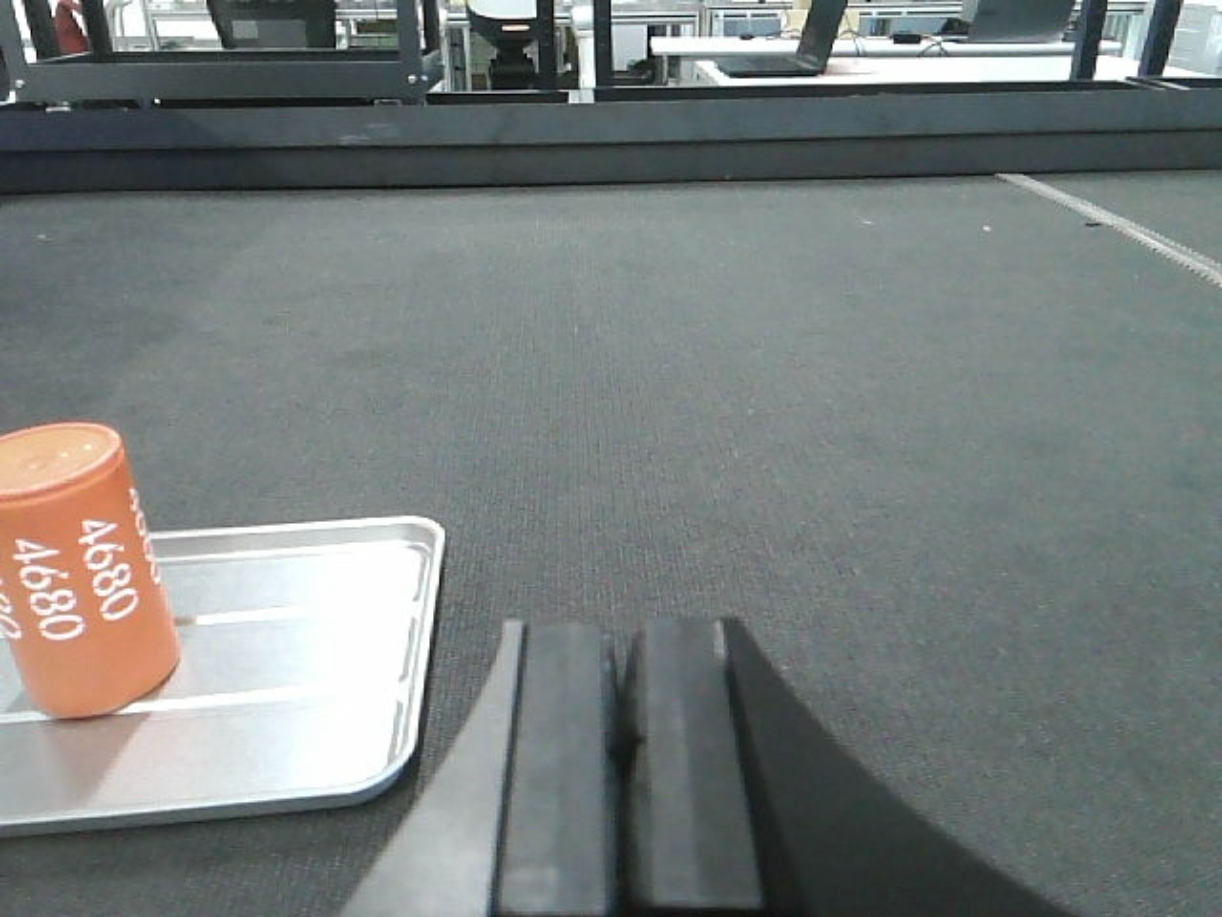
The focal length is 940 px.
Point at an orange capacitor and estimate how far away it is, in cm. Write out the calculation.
Position in the image: (86, 621)
Opposite edges: (32, 429), (110, 711)
Size in pixels = √((110 − 32)² + (711 − 429)²) = 293 px
Real size ≈ 9.0 cm
Distance from the camera = focal length × real size ÷ size in pixels = 940 × 9.0 ÷ 293 = 28.9 cm
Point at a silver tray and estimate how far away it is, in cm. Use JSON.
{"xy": [287, 711], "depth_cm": 29.5}
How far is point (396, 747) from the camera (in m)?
0.282
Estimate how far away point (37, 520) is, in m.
0.271
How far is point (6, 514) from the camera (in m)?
0.268
